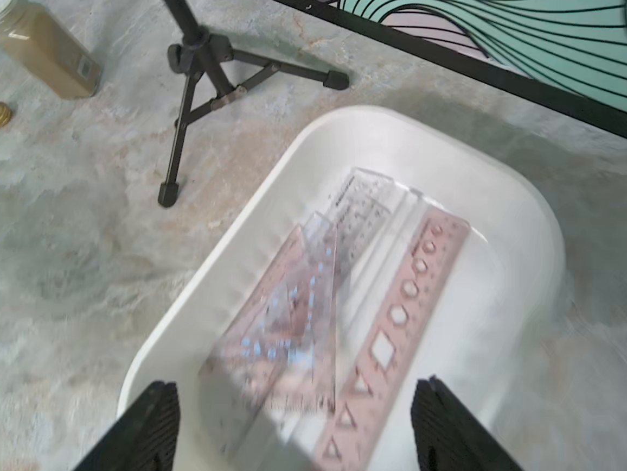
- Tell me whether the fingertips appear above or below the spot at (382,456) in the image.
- In the image, the fingertips are above the spot at (382,456).
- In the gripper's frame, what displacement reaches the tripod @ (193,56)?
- It's 3.1 inches left, 1.9 inches up and 9.5 inches forward in the gripper's frame.
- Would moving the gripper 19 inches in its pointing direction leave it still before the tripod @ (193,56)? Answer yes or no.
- No.
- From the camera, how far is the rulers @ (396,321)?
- It's roughly 9.8 inches from the lens.
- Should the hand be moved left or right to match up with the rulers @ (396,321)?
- Going by the photo, right.
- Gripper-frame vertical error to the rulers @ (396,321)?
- For the arm to point straight at the rulers @ (396,321), its up/down shift in gripper coordinates is 3.8 inches down.
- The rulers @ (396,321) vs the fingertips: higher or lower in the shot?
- The rulers @ (396,321) is higher in the shot.
